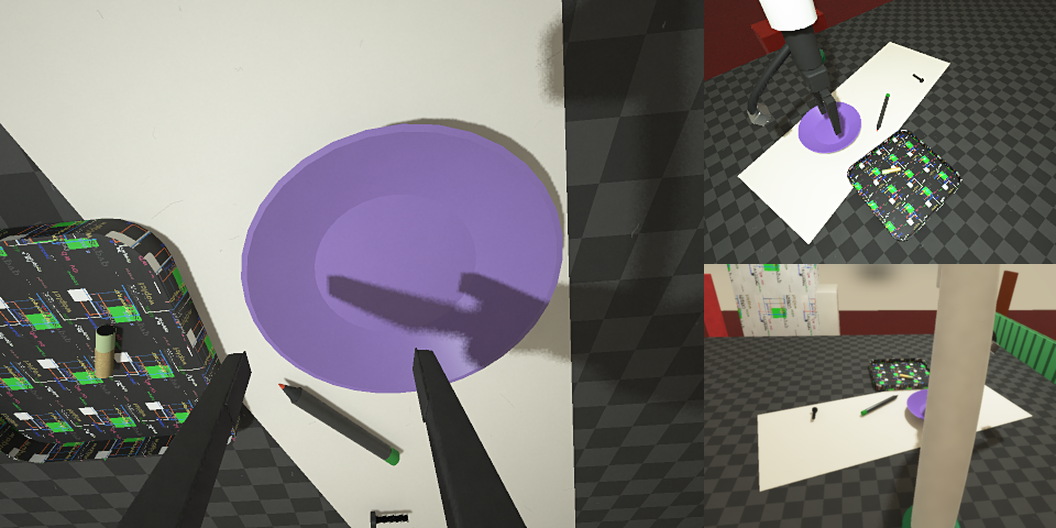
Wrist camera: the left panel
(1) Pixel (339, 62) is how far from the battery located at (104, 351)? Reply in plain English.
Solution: Best guess: 0.228 m.
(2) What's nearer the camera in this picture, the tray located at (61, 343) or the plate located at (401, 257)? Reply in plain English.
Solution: Closer: the plate
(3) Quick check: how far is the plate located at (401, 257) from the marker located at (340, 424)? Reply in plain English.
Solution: About 0.157 m.
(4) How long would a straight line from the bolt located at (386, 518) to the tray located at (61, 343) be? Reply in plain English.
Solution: approx 0.356 m
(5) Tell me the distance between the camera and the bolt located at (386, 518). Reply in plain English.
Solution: About 0.356 m.
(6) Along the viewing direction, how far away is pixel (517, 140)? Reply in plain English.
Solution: It's roughly 0.160 m from the lens.
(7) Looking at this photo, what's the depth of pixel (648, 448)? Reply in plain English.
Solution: About 0.308 m from the camera.
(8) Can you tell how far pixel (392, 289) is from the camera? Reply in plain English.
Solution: It's 0.201 m away.
